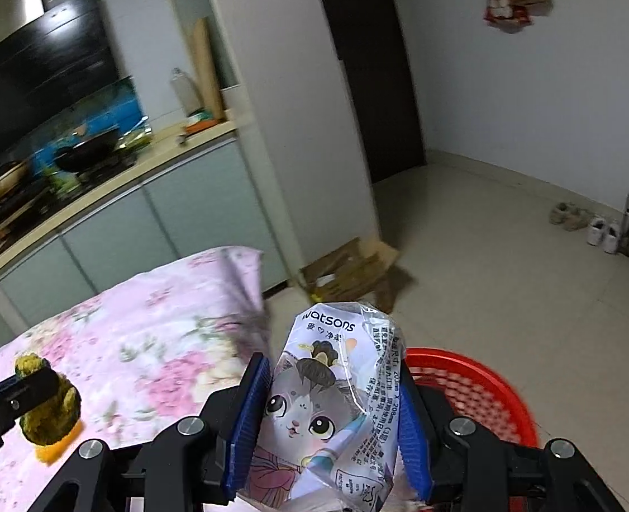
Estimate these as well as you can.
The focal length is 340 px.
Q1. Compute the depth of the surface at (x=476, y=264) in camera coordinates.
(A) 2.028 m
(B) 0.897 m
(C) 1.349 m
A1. (C)

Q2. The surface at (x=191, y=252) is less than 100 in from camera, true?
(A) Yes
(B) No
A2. (A)

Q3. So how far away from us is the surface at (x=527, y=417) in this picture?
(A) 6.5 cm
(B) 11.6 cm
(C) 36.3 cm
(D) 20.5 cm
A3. (D)

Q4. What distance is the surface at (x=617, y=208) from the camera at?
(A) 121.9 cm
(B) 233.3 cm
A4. (A)

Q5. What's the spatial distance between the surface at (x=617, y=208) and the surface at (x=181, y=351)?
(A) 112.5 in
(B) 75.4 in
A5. (B)

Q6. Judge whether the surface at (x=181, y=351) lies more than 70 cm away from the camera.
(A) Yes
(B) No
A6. (B)

